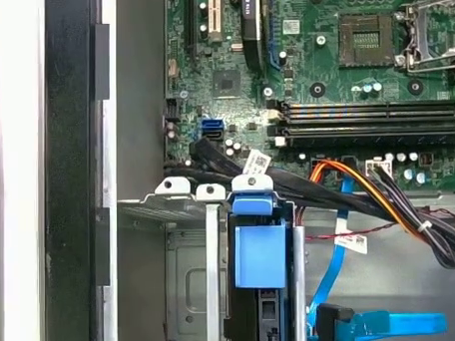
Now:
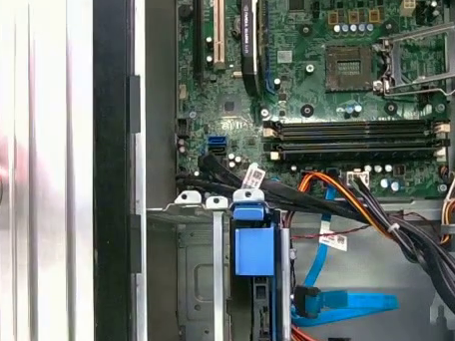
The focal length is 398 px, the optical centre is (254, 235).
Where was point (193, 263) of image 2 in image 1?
[184, 268]
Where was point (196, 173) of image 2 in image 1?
[187, 163]
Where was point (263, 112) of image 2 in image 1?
[267, 91]
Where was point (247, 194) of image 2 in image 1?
[251, 182]
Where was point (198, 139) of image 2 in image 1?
[190, 122]
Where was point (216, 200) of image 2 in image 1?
[209, 190]
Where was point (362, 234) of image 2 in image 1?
[385, 234]
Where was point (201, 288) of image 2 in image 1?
[193, 297]
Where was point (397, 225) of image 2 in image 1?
[429, 224]
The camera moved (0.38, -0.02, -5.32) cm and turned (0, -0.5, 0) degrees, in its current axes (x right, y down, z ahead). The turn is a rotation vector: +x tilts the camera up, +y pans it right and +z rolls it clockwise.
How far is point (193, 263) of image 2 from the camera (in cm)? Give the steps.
Match in image 1: (184, 268)
Lens distortion: small
With the camera's turn undone = (184, 268) rotated by (0, 0.5, 0) degrees = (188, 268)
Parallax in x = 188 − 193 = -5 px, too small to triangulate
Depth ≈ 38.5 cm
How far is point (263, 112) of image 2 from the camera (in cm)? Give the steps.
Match in image 1: (267, 91)
Lens distortion: small
With the camera's turn undone = (267, 91) rotated by (0, 0.5, 0) degrees = (270, 91)
Parallax in y = 91 − 112 = -21 px
Pixels from centre = 91 − 235 = -144 px
Depth = (focal length × move down − pixels from centre × move ahead) ÷ parallax = (398 × (-0.02) − (-144) × (-5.32)) ÷ (-21) = (-7.96 − 766.08) ÷ (-21) = -774.04 ÷ (-21) = 36.9 cm
